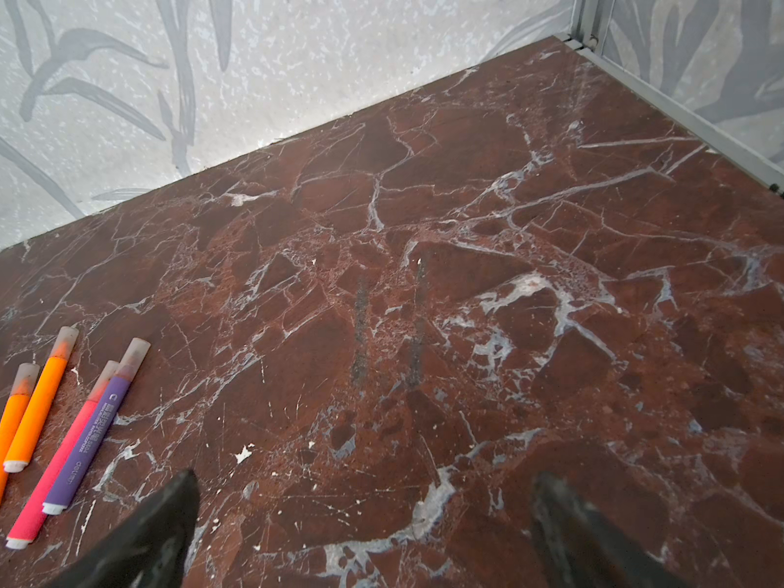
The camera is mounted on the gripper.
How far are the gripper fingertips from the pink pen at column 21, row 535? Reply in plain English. From the fingertips, the distance to the pink pen at column 21, row 535 comes to 30.3 centimetres.
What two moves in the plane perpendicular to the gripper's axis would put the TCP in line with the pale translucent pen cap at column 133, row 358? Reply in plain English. To line the gripper up with the pale translucent pen cap at column 133, row 358 in its own frame, it should move 20.7 centimetres left and 9.7 centimetres down.
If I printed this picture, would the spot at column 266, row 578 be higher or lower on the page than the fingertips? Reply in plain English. The spot at column 266, row 578 is lower in the picture.
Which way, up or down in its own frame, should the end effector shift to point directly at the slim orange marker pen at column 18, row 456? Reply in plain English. To aim directly at the slim orange marker pen at column 18, row 456, the end effector must shift, in its own frame, down.
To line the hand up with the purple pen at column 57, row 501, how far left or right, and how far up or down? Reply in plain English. Aligning the claw with the purple pen at column 57, row 501 in the gripper's own frame takes 22.3 centimetres left and 14.9 centimetres down.
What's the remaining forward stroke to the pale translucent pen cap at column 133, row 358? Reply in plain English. The approach depth from the fingertips to the pale translucent pen cap at column 133, row 358 is about 19.0 centimetres.
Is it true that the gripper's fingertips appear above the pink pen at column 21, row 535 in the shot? Yes.
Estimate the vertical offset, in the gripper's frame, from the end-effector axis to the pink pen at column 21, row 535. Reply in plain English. The gripper's vertical error to the pink pen at column 21, row 535, expressed in its own frame, is 16.3 centimetres down.
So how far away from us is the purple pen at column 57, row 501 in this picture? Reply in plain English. The purple pen at column 57, row 501 is at a depth of 24.5 centimetres.
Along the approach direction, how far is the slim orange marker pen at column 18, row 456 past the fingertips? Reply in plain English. Along where the gripper points, the separation between its tips and the slim orange marker pen at column 18, row 456 is 13.4 centimetres.
